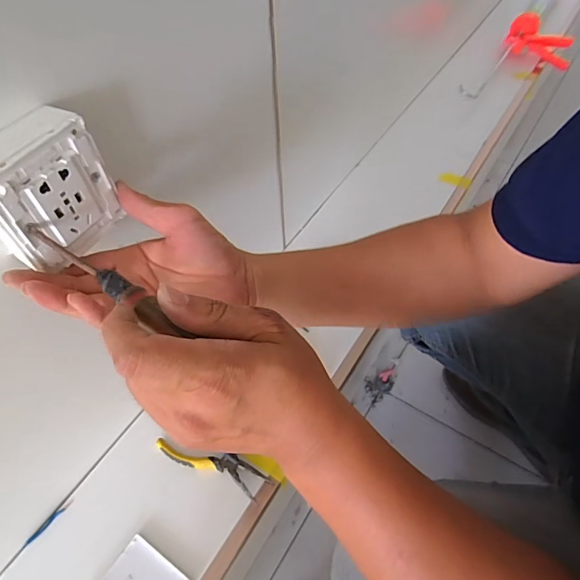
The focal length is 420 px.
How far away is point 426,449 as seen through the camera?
0.677 m

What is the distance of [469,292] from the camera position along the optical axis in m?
0.361

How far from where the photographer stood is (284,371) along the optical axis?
0.728ft

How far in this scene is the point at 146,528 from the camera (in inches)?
18.94

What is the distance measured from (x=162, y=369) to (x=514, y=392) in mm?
422

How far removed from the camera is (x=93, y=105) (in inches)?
14.15

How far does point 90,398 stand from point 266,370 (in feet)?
1.425

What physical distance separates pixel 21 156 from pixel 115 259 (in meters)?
0.101

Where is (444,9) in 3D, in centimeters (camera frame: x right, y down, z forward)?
(41.1, -74.3, 117.4)

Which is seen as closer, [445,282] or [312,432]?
[312,432]

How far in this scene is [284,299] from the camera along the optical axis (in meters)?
0.349

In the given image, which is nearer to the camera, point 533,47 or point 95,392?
point 95,392

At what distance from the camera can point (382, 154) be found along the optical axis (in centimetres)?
86.7

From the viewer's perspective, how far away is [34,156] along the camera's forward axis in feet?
0.869

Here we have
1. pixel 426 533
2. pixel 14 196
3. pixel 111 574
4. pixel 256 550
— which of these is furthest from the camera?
pixel 256 550

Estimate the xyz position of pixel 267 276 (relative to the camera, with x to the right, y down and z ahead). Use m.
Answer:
(-0.019, -0.011, 0.350)

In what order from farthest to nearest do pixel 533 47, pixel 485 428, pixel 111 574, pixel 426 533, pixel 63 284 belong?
pixel 533 47 > pixel 485 428 > pixel 111 574 > pixel 63 284 > pixel 426 533

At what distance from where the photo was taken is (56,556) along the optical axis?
464mm

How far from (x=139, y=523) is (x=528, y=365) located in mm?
488

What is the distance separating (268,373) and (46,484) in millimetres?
466

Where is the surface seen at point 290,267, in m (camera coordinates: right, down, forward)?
(0.000, -0.018, 0.361)

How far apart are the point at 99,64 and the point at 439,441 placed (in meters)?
0.712
